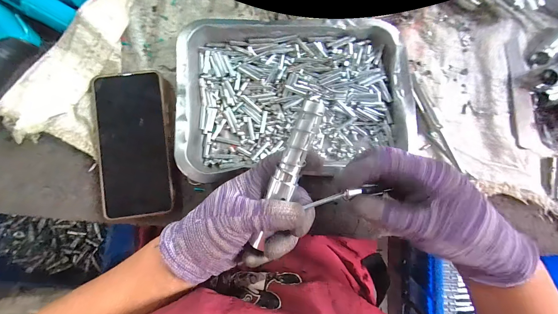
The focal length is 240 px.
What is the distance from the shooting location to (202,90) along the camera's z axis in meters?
0.273

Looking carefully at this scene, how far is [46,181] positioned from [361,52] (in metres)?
0.395

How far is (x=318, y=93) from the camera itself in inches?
10.94

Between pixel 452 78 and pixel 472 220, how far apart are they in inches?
8.76

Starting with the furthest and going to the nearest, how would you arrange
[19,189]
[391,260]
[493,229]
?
[391,260], [19,189], [493,229]

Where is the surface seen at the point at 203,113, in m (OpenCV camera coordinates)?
(-0.086, -0.049, 0.270)

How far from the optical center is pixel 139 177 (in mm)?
263

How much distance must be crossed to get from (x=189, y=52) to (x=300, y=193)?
0.194m

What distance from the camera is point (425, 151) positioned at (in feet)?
0.951

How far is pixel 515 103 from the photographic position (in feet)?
0.961

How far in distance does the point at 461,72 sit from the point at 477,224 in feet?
0.770

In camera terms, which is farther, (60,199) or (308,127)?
(60,199)

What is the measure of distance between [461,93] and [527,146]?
0.322 feet

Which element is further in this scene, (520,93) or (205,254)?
(520,93)

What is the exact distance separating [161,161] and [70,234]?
0.679 meters

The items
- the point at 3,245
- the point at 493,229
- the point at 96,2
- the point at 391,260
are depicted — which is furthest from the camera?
the point at 3,245

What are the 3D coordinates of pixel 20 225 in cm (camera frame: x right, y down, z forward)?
(-74.2, 19.6, 68.3)

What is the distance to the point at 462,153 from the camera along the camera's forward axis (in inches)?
11.43

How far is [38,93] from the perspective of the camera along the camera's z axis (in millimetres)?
244

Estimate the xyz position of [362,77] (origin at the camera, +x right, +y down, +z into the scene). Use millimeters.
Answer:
(99, -94, 281)

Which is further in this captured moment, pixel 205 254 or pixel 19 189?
pixel 19 189

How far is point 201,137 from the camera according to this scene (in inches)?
10.47

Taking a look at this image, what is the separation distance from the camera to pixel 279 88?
0.928 feet
